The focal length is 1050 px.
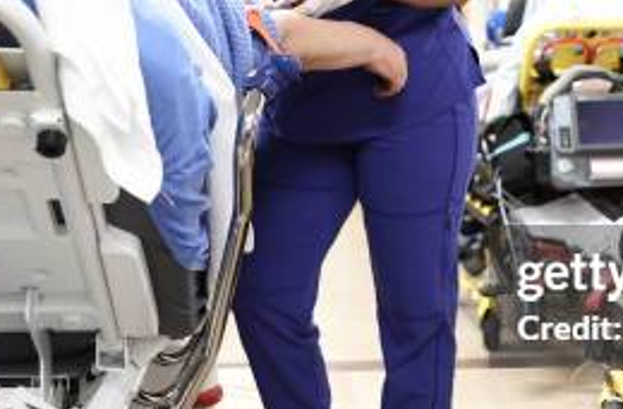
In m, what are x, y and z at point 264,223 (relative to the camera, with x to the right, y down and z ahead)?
(-0.08, 0.03, 1.71)

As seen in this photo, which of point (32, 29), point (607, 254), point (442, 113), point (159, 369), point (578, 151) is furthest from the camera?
point (578, 151)

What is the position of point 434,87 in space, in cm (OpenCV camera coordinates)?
(20, -19, 166)

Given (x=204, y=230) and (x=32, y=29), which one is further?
(x=204, y=230)

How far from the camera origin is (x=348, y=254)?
537 centimetres

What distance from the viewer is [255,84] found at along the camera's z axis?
4.27 ft

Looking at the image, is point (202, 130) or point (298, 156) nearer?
point (202, 130)

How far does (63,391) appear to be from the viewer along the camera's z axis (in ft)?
4.07

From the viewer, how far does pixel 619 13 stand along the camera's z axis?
3288mm

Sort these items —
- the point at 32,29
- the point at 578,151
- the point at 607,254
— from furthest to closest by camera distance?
the point at 578,151, the point at 607,254, the point at 32,29

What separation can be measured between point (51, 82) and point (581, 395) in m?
2.17

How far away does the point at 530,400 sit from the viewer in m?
2.72

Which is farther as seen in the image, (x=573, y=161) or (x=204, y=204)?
(x=573, y=161)

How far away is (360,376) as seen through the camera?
2.96 m

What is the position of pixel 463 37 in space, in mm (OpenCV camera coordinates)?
(255, -282, 1731)

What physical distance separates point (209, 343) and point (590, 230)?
71.3 inches

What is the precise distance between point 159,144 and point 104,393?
0.94 feet

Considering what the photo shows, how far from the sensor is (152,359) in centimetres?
126

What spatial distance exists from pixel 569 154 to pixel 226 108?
2.10 metres

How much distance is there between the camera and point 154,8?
96 cm

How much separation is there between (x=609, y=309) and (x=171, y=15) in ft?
5.87

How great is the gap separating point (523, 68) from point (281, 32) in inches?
83.6

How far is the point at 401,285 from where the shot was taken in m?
1.68
